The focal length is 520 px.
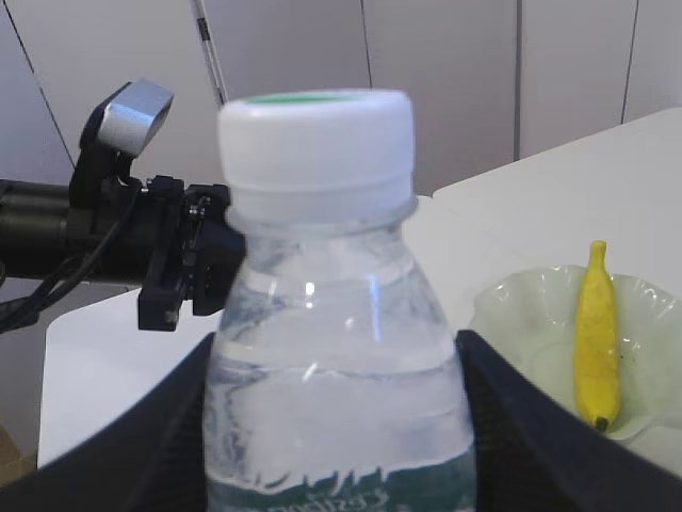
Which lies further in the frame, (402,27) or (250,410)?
(402,27)

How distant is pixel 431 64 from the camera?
1.477 meters

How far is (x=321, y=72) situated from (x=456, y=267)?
2.673ft

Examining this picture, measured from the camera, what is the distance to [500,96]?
5.238ft

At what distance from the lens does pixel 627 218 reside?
0.764 metres

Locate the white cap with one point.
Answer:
(317, 140)

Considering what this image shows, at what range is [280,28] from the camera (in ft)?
4.080

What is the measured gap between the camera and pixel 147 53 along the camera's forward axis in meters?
1.167

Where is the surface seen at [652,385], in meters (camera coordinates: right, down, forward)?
(0.295, 0.143, 0.503)

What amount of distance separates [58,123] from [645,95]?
139.0cm

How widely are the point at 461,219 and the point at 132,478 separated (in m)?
0.798

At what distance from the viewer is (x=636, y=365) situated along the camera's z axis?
0.529 m

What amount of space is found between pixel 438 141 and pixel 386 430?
1.574m

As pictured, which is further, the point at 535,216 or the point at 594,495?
the point at 535,216

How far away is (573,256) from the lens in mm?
703

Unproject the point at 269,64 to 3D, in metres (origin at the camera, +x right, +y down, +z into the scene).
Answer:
(-0.178, -0.412, 1.262)

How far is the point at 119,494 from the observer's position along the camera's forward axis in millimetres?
62

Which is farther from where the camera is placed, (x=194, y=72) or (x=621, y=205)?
(x=194, y=72)
